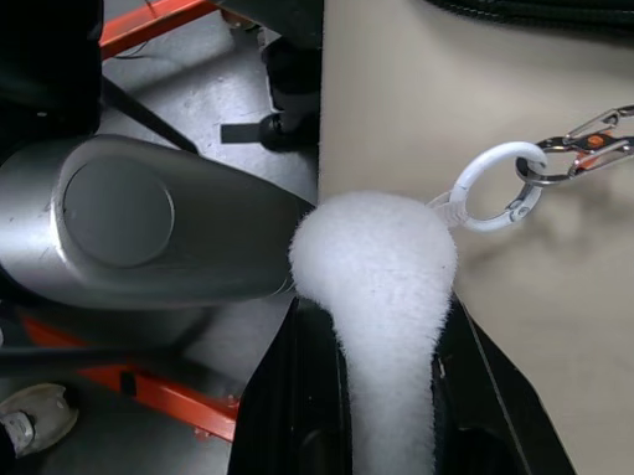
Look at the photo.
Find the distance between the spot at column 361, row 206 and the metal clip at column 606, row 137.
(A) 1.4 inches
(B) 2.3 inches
(B)
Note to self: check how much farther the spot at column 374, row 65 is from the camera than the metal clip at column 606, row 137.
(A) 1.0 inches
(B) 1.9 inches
(A)
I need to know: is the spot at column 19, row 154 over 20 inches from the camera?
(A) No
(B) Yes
(A)
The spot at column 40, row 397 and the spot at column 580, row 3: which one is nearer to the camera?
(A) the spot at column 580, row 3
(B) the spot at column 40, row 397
(A)
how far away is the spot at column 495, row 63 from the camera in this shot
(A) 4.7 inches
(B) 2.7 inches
(A)
